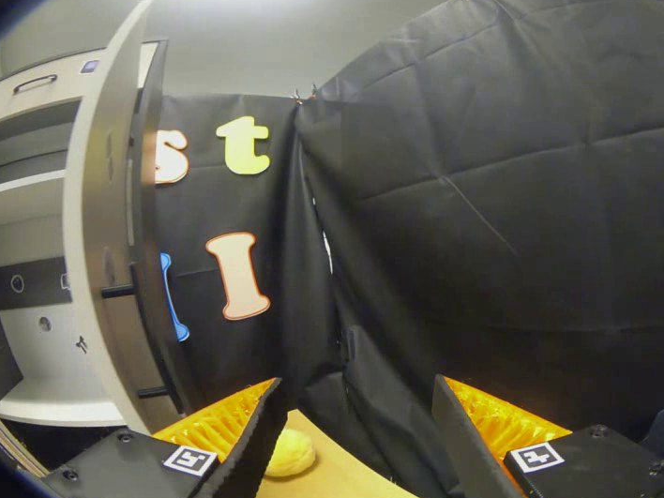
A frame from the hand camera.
### What is the depth value of point (x=241, y=313), in cm?
91.5

### Out of point (x=127, y=156) and point (x=487, y=234), which one is the farther away?
point (x=487, y=234)

### What distance is point (x=148, y=116) from the camera at, in cm?
38.4

### how far between point (x=162, y=166) and point (x=127, y=156)
Measure in cm.
58.0

### depth of point (x=162, y=166)
Measure in cm.
83.7

### Is point (x=522, y=304) less than 35 centimeters away from where the picture was taken?
nope

### what is distance of point (x=327, y=204) to the camera
Measure in cm.
96.4

### What is the true 3D distance from point (x=487, y=234) to point (x=148, y=116), in cm?
65.1

